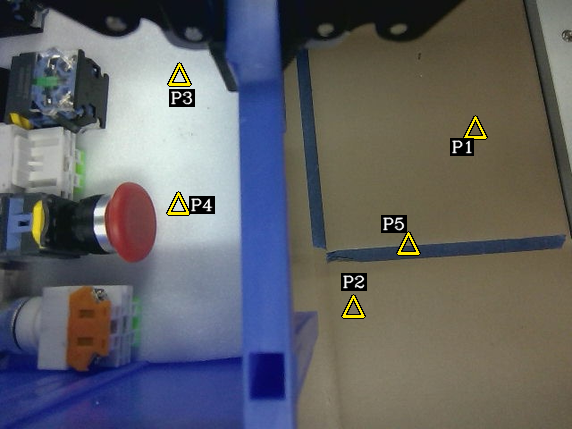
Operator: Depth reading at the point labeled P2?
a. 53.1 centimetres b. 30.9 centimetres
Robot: b
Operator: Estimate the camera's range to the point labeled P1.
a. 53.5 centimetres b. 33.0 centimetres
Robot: b
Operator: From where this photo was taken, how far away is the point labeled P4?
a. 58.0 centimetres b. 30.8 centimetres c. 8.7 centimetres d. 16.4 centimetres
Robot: b
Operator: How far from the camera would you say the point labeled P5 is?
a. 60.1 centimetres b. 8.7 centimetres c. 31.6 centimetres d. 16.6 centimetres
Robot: c
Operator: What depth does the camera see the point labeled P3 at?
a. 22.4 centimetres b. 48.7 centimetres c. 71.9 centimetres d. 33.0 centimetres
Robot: d
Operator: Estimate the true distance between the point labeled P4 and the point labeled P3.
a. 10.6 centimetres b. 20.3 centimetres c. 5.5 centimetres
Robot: a
